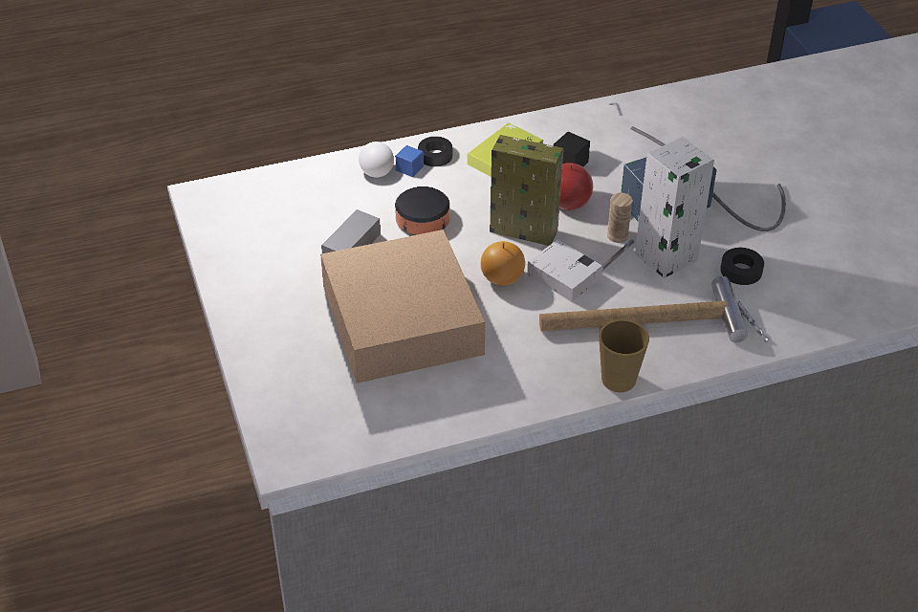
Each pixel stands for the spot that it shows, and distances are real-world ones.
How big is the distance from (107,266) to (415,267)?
4.964ft

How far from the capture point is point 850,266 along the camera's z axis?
2.10m

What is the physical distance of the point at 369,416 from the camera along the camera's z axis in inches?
74.31

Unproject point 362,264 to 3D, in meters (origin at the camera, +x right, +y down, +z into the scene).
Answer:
(-0.138, -0.060, 2.005)

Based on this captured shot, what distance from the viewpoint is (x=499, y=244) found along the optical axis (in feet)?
6.71

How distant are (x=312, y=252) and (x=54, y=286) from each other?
1.34m

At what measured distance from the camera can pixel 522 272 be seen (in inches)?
80.75

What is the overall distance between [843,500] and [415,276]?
666mm

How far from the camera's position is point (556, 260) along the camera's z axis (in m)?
2.07

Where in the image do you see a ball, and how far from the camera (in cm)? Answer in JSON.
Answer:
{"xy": [376, 159], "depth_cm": 220.9}

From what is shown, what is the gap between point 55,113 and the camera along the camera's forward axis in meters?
3.73

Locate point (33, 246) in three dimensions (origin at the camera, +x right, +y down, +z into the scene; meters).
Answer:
(-1.020, -0.143, 3.354)

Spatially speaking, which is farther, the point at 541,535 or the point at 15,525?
the point at 15,525

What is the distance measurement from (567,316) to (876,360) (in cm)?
46.1

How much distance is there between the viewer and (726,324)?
1.99 meters

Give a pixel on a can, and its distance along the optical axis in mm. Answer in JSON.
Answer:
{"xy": [422, 210], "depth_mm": 2138}

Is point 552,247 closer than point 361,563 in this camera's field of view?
No

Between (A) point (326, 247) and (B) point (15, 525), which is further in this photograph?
(B) point (15, 525)

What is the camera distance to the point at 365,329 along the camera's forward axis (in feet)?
6.27
